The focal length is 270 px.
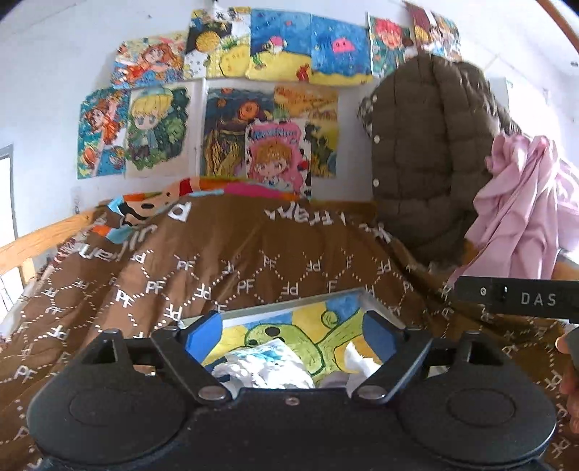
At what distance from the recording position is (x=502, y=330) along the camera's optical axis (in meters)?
0.34

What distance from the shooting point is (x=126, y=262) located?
436 millimetres

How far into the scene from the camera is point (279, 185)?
993mm

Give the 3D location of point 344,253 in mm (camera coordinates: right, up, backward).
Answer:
(108, -7, -567)

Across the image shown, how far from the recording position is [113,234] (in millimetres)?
641

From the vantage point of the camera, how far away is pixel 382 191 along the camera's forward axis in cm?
77.5

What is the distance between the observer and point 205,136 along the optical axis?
900 millimetres

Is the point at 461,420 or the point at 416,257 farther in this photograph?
the point at 416,257

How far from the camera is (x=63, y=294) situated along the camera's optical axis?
1.208ft

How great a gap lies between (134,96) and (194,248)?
30.65 inches

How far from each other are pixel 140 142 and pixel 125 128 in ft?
0.31

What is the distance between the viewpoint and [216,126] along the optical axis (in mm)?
898

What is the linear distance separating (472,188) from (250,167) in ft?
2.42

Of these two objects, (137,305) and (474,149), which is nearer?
(137,305)

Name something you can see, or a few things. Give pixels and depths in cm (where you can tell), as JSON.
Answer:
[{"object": "brown quilt", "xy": [253, 254], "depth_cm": 53.8}, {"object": "shallow box", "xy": [376, 303], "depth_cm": 48.2}, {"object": "brown padded jacket", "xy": [427, 152], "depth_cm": 64.5}, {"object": "pink garment", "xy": [525, 203]}]

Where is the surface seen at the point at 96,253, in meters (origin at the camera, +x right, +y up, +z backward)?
(-0.496, -0.008, -0.551)

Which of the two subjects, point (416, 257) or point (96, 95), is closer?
point (416, 257)

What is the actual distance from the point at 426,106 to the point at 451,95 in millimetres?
84
